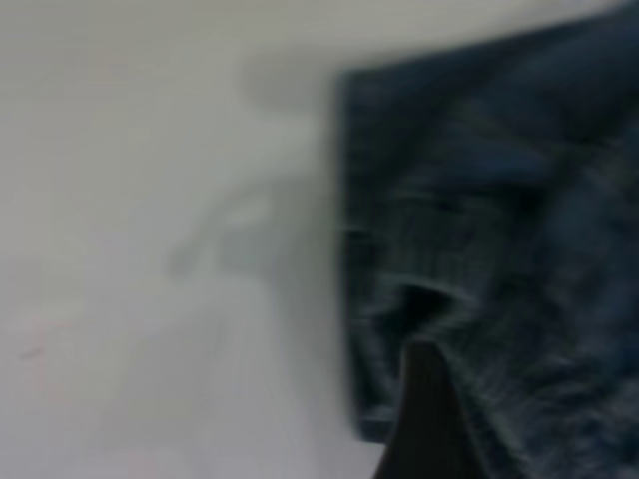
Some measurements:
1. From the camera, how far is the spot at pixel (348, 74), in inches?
11.3 inches
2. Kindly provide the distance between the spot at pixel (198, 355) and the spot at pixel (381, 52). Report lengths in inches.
6.9 inches
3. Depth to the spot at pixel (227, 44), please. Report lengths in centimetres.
29.4 centimetres
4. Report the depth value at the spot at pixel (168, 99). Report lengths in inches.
11.9 inches
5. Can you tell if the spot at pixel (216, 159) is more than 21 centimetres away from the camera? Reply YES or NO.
YES
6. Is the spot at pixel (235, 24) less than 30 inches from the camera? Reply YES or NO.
YES
